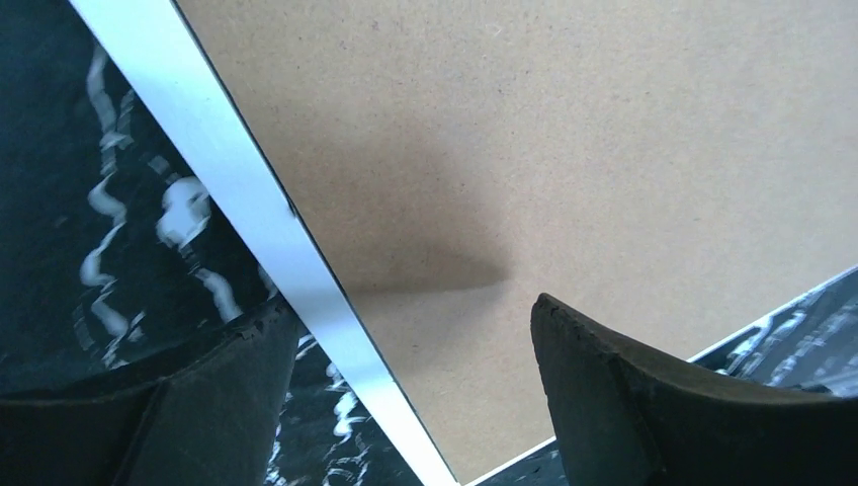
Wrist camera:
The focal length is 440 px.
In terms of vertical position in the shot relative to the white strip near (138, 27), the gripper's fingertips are further down.
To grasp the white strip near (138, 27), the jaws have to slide left.
